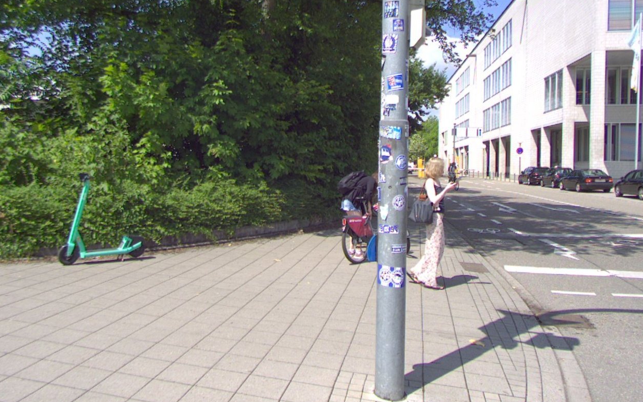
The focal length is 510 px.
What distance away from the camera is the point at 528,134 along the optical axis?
51192 millimetres

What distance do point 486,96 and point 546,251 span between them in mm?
65494

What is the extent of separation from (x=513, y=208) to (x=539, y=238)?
298 inches

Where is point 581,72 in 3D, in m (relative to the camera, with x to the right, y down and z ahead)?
(22.58, -10.78, 45.58)

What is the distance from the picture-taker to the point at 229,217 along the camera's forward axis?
9031mm

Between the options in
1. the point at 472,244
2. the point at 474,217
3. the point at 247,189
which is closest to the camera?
the point at 247,189

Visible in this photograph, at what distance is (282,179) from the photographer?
1093cm

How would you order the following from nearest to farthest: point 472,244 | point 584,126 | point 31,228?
point 31,228 < point 472,244 < point 584,126

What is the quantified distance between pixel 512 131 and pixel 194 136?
5258 centimetres

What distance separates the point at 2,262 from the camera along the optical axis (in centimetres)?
643

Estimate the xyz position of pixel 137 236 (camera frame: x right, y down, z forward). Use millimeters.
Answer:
(-2678, 490, 7310)

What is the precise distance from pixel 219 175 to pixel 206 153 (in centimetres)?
68

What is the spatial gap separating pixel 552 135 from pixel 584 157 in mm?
10219

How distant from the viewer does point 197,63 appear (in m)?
9.81

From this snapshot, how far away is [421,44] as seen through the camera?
3480mm

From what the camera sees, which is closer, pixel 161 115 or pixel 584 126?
pixel 161 115

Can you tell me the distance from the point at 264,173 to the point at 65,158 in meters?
3.83

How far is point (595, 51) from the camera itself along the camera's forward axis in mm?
35394

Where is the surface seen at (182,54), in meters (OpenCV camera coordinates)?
(-2.56, -2.57, 9.06)

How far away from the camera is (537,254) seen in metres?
9.28

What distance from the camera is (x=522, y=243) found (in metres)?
10.6

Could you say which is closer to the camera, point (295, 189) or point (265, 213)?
point (265, 213)

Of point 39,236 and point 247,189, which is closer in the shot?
point 39,236
